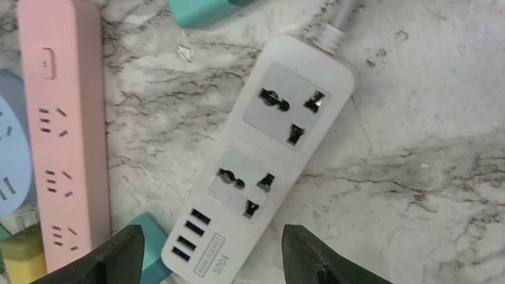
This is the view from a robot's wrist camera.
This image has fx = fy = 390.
Looking at this image, which object is closer to the gripper's fingertips: the white adapter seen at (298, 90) or the teal plug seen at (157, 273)? Return JSON.
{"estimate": "white adapter"}

The pink power strip doesn't move. Which way, right or left, does the white adapter need to travel in the image to reach it? Return JSON.
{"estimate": "left"}

Up or down in the image: which way must the teal plug move to reach the pink power strip? Return JSON.
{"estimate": "up"}

